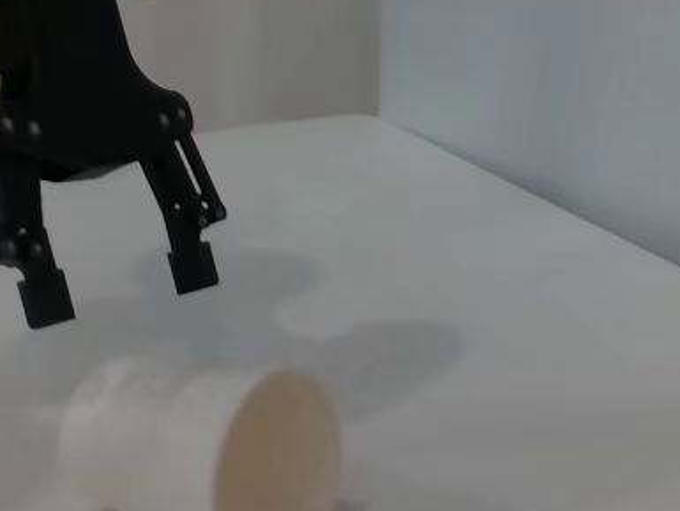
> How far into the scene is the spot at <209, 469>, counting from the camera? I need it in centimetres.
33.1
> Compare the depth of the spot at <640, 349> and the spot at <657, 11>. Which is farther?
spot at <657, 11>
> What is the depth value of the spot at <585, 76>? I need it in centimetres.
65.0
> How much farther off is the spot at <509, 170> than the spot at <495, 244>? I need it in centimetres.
10.4
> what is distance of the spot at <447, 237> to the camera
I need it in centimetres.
64.2
